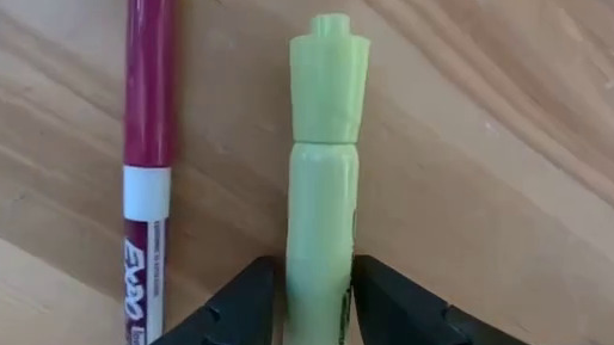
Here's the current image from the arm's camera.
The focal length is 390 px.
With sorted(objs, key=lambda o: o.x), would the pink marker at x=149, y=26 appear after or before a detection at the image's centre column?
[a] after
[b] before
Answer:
[b]
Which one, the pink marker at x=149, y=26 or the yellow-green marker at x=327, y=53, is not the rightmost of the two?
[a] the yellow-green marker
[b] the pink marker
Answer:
[b]
